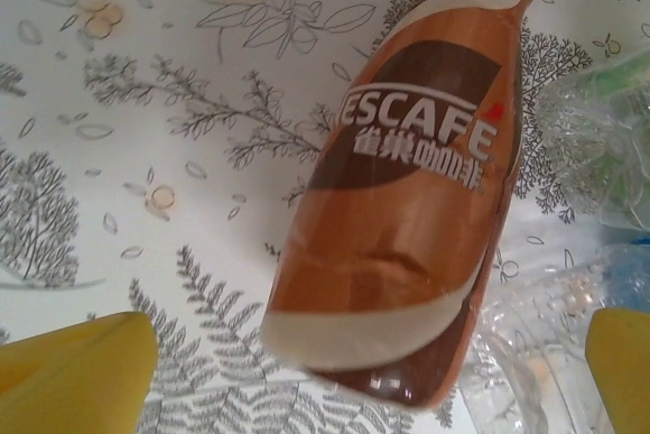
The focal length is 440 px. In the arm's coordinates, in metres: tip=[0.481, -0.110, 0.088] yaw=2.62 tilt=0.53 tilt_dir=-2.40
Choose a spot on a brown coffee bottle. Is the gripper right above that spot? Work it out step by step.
Brown coffee bottle: at (415, 183)
Spot straight below the gripper: (367, 325)
Offset right in the picture ≈ 0.013 m
Offset up in the picture ≈ 0.032 m
Picture right, in the arm's axes = (cos(yaw), sin(yaw)) = (cos(2.62), sin(2.62)) = (-0.867, 0.498)
Picture up, in the arm's axes = (-sin(yaw), cos(yaw)) = (-0.498, -0.867)
Move = offset right × picture right + offset up × picture up = 0.013 × (-0.867, 0.498) + 0.032 × (-0.498, -0.867) = (-0.027, -0.021) m
Goal = tip + move = (0.481, -0.110) + (-0.027, -0.021) = (0.454, -0.131) m
Distance to move = √((-0.027)² + (-0.021)²) = 0.034 m
Lined up (within 0.02 m)? 0.034 ≥ 0.02, so no
